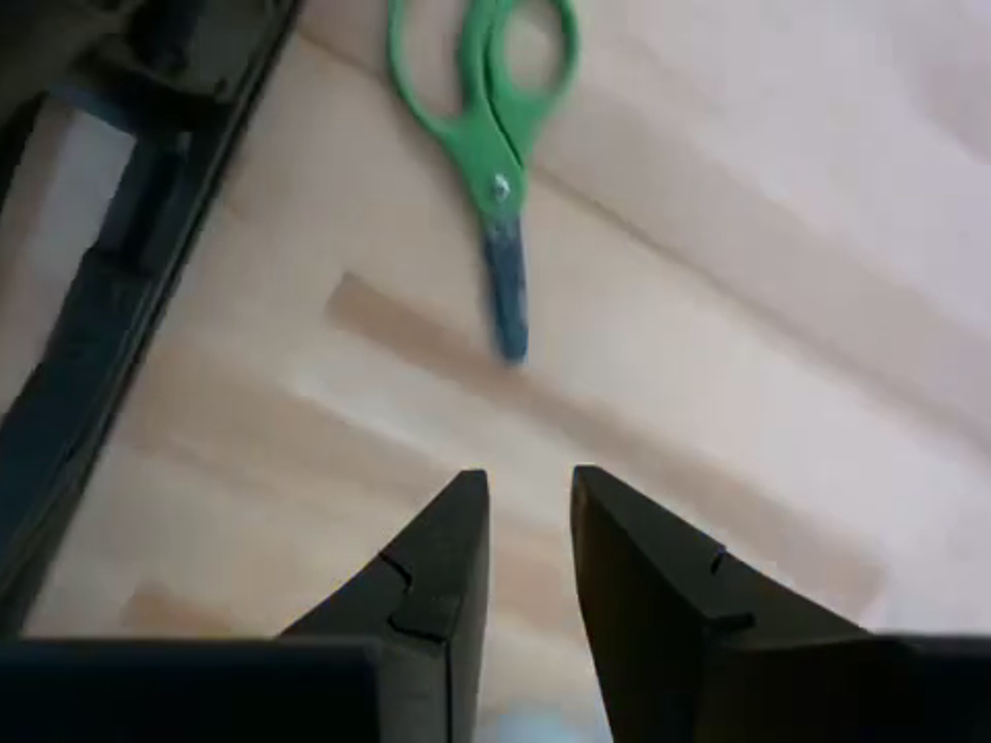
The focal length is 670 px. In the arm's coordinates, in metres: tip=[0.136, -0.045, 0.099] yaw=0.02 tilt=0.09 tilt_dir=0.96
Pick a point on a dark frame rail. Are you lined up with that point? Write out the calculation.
Dark frame rail: pixel (73, 353)
Where the gripper would land: (482, 342)
Offset right in the image ≈ -0.117 m
Offset up in the image ≈ 0.004 m
Image right, in the arm's axes = (cos(yaw), sin(yaw)) = (cos(0.02), sin(0.02)) = (1.000, 0.020)
Image up, in the arm's axes = (-sin(yaw), cos(yaw)) = (-0.020, 1.000)
Move = offset right × image right + offset up × image up = -0.117 × (1.000, 0.020) + 0.004 × (-0.020, 1.000) = (-0.117, 0.002) m
Target = tip + move = (0.136, -0.045) + (-0.117, 0.002) = (0.019, -0.043) m
Length of the move = √((-0.117)² + 0.002²) = 0.117 m
Lined up (within 0.02 m)? 0.117 ≥ 0.02, so no
